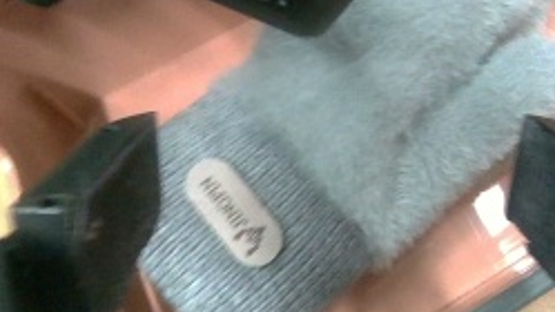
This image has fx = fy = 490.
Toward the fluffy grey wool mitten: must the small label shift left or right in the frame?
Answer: right
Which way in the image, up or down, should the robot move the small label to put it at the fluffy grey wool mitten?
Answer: up
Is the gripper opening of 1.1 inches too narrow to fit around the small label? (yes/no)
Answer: no
